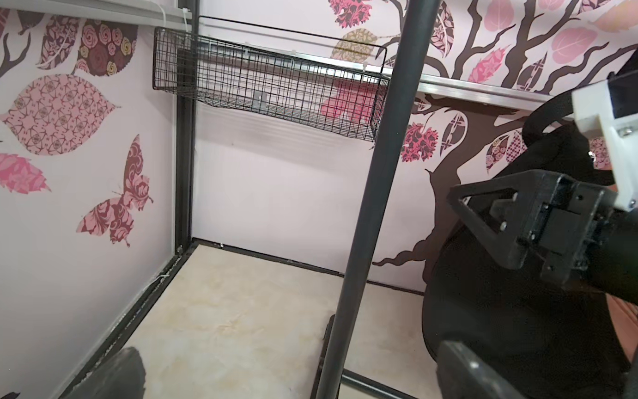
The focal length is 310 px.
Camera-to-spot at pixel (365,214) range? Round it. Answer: 29cm
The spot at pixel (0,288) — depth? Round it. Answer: 30cm
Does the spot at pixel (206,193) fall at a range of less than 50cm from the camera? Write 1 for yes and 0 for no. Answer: 0
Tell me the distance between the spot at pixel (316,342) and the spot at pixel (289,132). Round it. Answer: 38cm
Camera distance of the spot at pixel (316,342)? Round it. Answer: 54cm
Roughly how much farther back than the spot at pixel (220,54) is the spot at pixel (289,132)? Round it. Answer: 9cm
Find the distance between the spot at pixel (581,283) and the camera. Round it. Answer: 22cm
